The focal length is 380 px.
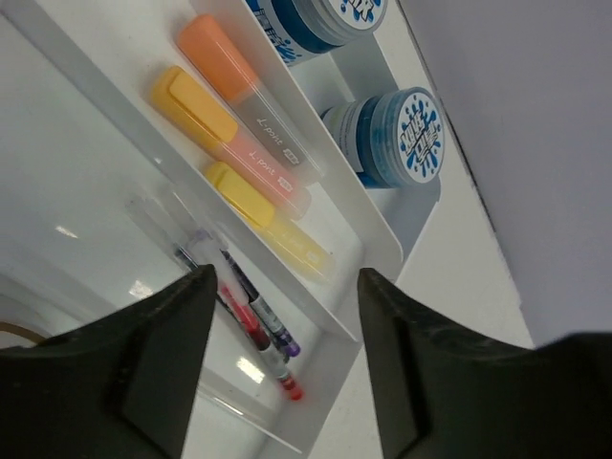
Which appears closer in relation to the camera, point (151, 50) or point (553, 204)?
point (151, 50)

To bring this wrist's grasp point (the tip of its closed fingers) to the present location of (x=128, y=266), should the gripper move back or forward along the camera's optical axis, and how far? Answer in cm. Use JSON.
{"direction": "forward", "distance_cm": 3.6}

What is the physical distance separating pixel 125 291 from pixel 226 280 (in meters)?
0.055

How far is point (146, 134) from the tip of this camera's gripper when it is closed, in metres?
0.097

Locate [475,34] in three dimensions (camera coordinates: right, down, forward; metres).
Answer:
(0.174, -0.195, 0.365)

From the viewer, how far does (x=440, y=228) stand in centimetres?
41.9

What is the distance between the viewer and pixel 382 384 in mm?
109

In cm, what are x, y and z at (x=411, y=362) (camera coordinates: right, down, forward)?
(2.4, 2.8, 8.1)

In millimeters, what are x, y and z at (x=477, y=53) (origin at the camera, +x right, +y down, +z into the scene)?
(182, -184, 379)

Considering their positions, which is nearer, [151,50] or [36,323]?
[36,323]

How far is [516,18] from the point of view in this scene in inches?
13.25

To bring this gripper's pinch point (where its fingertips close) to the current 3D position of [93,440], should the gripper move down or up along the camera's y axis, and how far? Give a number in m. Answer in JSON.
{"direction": "down", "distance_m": 0.022}

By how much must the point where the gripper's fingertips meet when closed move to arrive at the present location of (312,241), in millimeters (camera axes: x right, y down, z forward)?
(14, -11, 108)

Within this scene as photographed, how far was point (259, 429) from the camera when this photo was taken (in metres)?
0.249

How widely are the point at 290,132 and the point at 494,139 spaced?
1.082 ft

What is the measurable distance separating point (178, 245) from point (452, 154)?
34.8 cm

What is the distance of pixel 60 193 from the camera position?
165mm

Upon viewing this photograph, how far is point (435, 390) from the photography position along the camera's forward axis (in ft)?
0.221

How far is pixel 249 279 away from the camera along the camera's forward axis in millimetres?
229

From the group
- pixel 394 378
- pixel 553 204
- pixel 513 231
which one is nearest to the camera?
pixel 394 378

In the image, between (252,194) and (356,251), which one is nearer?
(252,194)

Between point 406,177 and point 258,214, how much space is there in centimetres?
9.7

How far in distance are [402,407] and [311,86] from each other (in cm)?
23.3

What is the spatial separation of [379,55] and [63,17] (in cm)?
19.0

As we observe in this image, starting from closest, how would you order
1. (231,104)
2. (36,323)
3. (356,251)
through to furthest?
(36,323) → (231,104) → (356,251)

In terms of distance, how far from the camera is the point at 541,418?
0.043 meters

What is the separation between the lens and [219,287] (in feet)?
0.711
